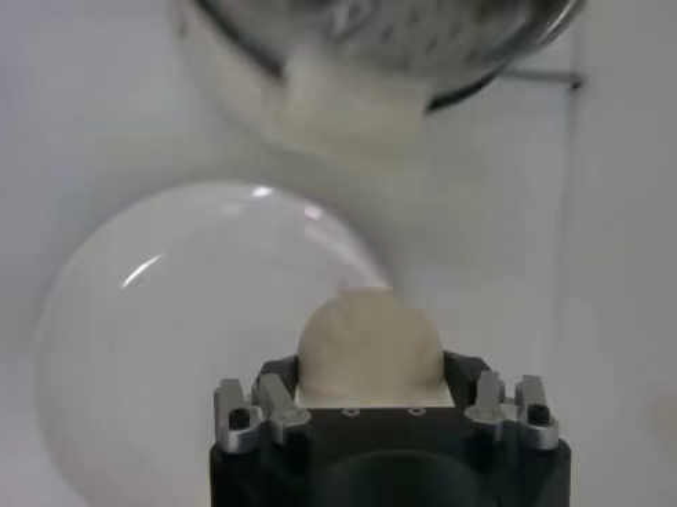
Question: How far does the camera sit from pixel (563, 380)? Roughly is fine.
Answer: 517 millimeters.

Question: Depth reading at pixel (116, 335)? Roughly is fine.
Answer: 384 millimeters.

Question: Is pixel (43, 194) further away from the camera than pixel (452, 219)?
Answer: No.

Question: Pixel (414, 166) or pixel (670, 398): which one is nearer the camera?
Answer: Pixel (414, 166).

